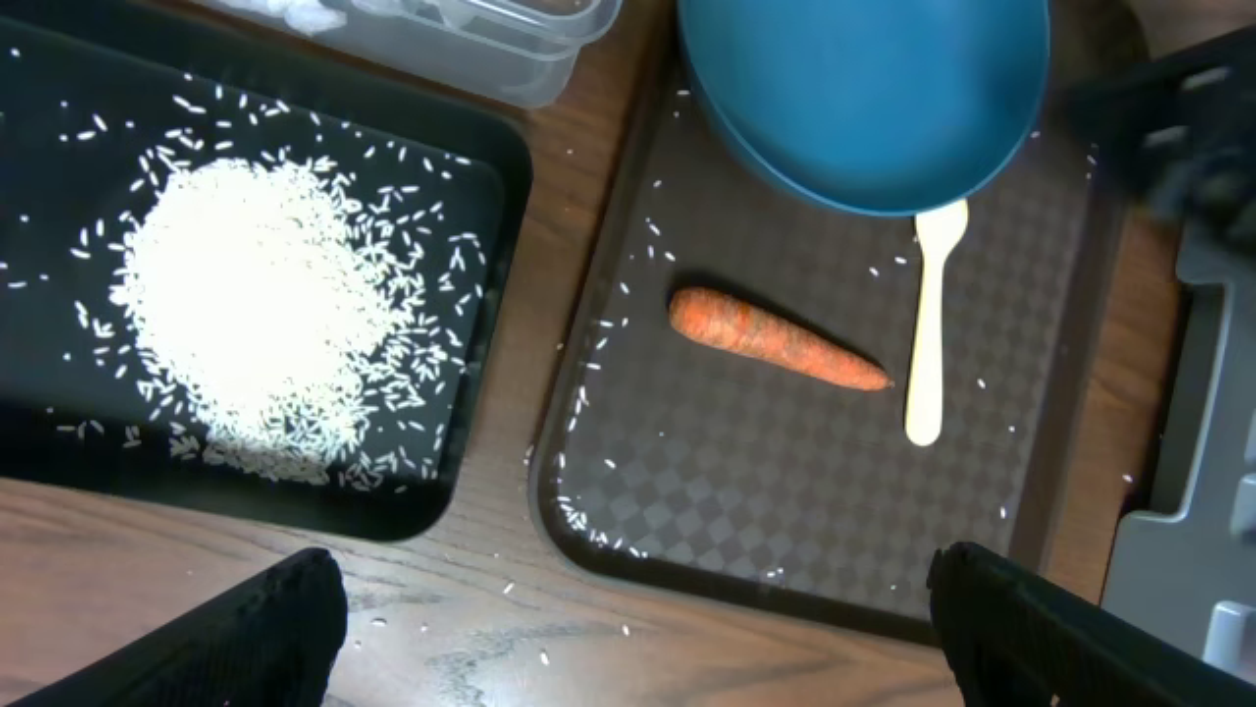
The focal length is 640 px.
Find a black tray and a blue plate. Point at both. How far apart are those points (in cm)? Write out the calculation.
Black tray: pixel (103, 57), depth ≈ 27.5 cm
Blue plate: pixel (870, 97), depth ≈ 35.5 cm
Difference in the image plane ≈ 36.4 cm
Depth difference = 35.5 - 27.5 = 8.0 cm
Total distance = sqrt(difference in the image plane^2 + depth difference^2) = sqrt(36.4^2 + 8.0^2) = 37.3 cm
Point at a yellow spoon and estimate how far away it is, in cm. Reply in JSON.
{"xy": [948, 226], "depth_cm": 36.2}
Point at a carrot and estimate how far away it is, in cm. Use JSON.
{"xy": [721, 323], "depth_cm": 31.0}
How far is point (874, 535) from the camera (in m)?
0.353
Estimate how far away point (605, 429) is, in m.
0.320
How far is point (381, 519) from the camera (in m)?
0.294
